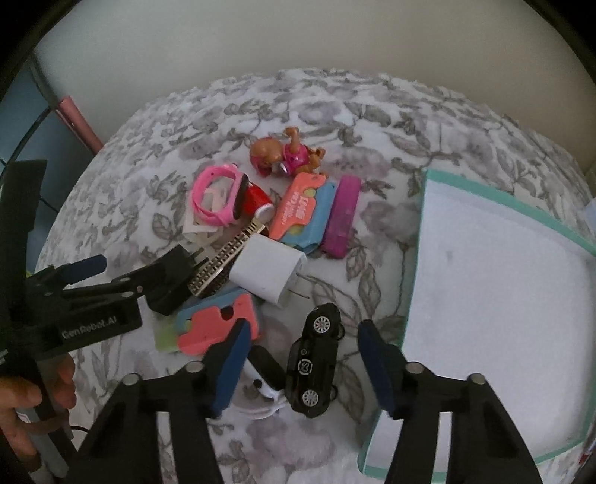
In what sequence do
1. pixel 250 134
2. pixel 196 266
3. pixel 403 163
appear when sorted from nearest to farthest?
pixel 196 266 → pixel 403 163 → pixel 250 134

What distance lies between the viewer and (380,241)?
0.177m

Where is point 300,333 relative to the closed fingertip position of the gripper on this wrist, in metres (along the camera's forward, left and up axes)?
(0.031, 0.002, -0.014)

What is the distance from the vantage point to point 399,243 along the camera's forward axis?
0.570 feet

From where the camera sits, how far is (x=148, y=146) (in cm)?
33.4

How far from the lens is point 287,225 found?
0.173m

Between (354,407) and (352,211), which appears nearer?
(354,407)

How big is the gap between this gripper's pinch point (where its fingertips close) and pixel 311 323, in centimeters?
0.5

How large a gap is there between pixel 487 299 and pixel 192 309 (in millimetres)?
233

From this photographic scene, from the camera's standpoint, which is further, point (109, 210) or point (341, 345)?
point (109, 210)

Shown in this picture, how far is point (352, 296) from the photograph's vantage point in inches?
6.46

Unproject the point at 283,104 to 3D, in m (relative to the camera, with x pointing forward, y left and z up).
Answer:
(0.285, 0.029, 0.238)

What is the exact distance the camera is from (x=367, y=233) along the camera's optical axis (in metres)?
0.182

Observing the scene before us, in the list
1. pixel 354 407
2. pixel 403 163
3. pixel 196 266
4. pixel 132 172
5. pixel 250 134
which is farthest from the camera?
pixel 132 172

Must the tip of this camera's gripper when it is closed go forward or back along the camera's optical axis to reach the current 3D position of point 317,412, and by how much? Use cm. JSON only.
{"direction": "back", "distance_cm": 1.8}

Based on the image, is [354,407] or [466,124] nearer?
[354,407]

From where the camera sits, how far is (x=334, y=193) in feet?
0.616

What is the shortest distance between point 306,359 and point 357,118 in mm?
271

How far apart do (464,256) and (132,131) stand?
2.429 feet

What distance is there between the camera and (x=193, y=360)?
0.163m

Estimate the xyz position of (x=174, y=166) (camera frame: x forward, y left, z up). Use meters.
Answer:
(0.269, 0.182, 0.137)

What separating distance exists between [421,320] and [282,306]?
10.1 cm

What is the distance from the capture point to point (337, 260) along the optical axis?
17.7cm

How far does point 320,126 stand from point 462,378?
29.4 centimetres

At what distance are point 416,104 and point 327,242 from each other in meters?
0.273

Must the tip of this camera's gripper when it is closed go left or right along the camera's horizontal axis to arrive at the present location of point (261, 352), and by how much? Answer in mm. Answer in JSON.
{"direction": "left", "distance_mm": 29}

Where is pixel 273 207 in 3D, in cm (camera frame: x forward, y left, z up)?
(19.3, 2.5, 4.7)
